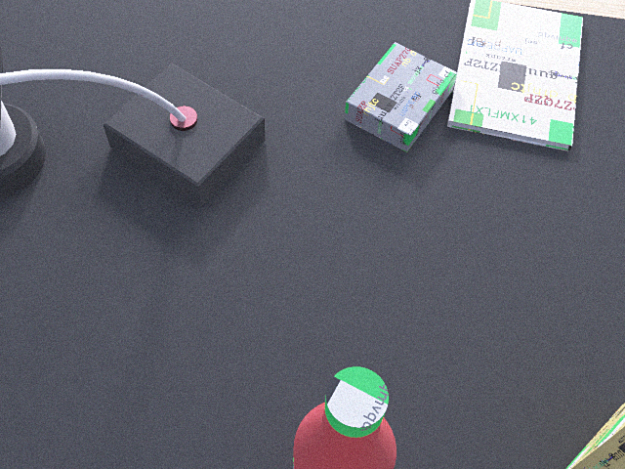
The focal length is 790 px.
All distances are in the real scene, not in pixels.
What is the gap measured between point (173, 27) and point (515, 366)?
47.6 centimetres

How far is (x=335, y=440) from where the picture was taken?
0.399 metres

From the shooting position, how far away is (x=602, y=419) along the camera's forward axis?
612 mm

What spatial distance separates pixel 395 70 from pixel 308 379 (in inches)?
12.27

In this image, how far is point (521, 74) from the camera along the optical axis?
0.777m

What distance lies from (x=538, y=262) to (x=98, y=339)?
1.236ft

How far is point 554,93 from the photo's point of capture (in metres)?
0.766

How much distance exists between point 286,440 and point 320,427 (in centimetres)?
18.8

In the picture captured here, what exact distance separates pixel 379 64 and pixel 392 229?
0.169 m

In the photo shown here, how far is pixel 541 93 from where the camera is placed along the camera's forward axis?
0.765 m

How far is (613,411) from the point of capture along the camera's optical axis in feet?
2.019

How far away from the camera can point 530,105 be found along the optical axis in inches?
29.82

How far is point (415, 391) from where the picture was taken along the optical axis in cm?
62.0

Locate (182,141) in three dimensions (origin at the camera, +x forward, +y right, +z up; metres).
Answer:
(0.691, -0.115, 0.082)

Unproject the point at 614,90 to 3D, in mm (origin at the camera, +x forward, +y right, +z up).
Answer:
(783, 301, 144)

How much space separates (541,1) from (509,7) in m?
0.993

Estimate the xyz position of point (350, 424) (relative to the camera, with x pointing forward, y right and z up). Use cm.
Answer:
(37.0, 1.8, -8.9)

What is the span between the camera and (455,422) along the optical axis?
60.8 centimetres
